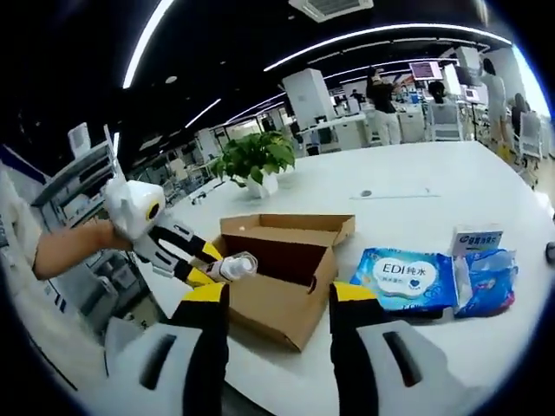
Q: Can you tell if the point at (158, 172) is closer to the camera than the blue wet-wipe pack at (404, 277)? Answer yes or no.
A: no
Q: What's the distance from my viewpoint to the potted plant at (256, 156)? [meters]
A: roughly 0.716m
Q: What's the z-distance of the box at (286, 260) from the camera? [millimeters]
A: roughly 342mm
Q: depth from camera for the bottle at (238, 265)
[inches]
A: roughly 8.4in
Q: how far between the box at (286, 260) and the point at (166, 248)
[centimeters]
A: roughly 66.7cm
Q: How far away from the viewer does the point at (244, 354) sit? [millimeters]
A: roughly 223mm
